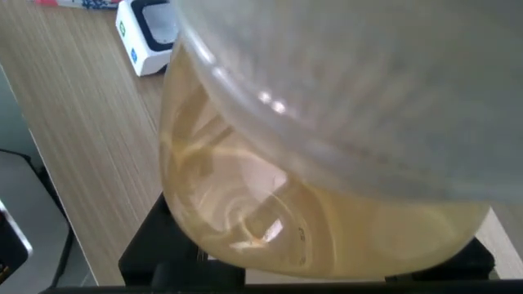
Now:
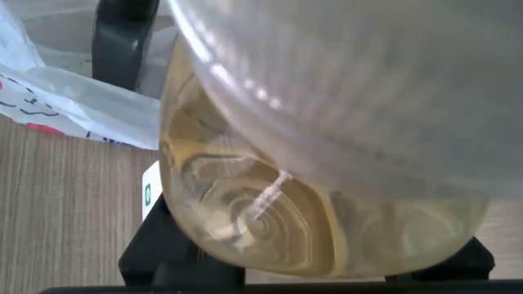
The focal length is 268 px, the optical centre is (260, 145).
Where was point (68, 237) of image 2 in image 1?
[92, 62]
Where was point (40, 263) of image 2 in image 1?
[84, 73]
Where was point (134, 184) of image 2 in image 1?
[117, 35]
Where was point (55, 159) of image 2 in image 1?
[67, 25]
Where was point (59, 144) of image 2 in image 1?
[65, 17]
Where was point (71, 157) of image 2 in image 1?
[75, 23]
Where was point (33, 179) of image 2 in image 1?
[61, 35]
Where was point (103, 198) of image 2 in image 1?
[103, 43]
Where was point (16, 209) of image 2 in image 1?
[60, 50]
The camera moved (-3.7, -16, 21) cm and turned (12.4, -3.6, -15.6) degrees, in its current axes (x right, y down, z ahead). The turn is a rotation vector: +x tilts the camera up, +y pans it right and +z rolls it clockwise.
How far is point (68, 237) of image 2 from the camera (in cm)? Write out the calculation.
Same point in image 1: (92, 62)
Lens distortion: small
Corrected for the turn = (92, 62) rotated by (-12.4, 3.6, 15.6) degrees = (141, 88)
Parallax in y = 88 - 237 = -149 px
Pixels from centre = 88 - 145 = -57 px
Depth = (focal length * move down - pixels from centre * move ahead) / parallax = (268 * (-16) - (-57) * 21) / (-149) = (-4288 - (-1197)) / (-149) = -3091 / (-149) = 20.7 cm
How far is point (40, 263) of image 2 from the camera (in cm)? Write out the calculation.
Same point in image 1: (84, 73)
Lens distortion: small
Corrected for the turn = (84, 73) rotated by (-12.4, 3.6, 15.6) degrees = (131, 95)
Parallax in y = 95 - 263 = -168 px
Pixels from centre = 95 - 145 = -50 px
Depth = (focal length * move down - pixels from centre * move ahead) / parallax = (268 * (-16) - (-50) * 21) / (-168) = (-4288 - (-1050)) / (-168) = -3238 / (-168) = 19.3 cm
